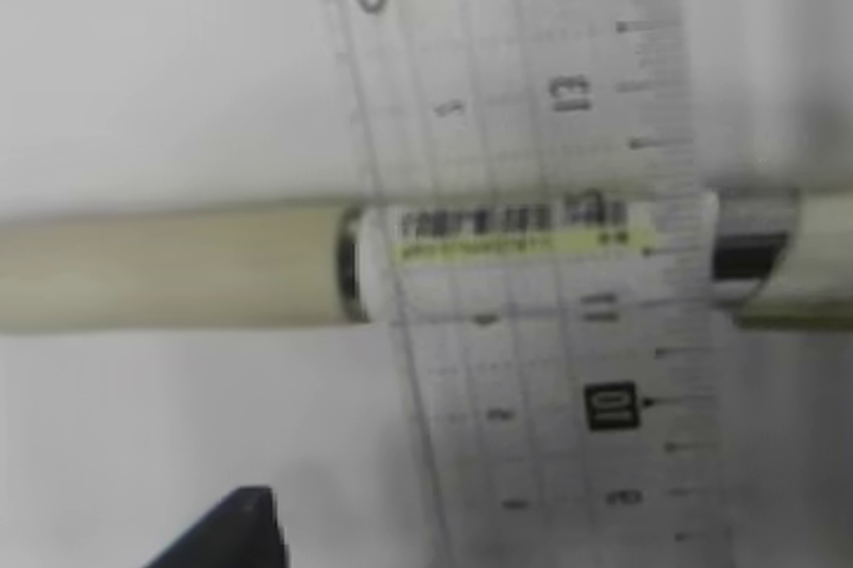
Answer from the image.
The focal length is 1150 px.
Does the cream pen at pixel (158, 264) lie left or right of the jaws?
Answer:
left
